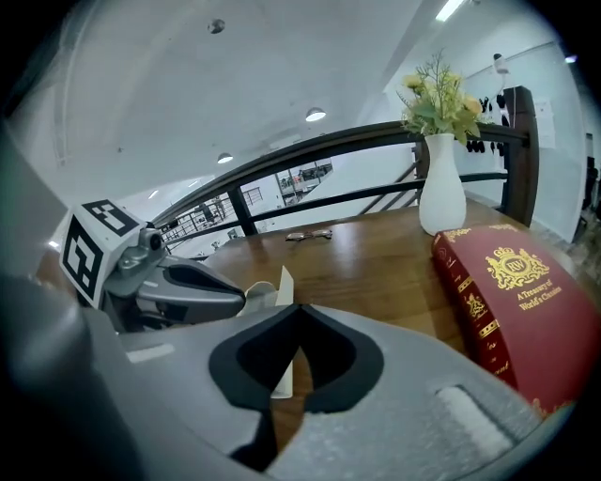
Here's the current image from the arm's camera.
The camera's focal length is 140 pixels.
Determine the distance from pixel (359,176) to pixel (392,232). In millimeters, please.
Best guess: 1697 millimeters.

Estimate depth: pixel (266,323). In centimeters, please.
Approximately 7.0 centimeters.

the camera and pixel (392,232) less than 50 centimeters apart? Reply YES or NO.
YES

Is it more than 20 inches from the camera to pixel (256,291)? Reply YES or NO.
NO

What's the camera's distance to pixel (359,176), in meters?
Somewhere near 1.710 meters.

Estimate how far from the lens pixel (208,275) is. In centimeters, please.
Roughly 14.4 centimeters.

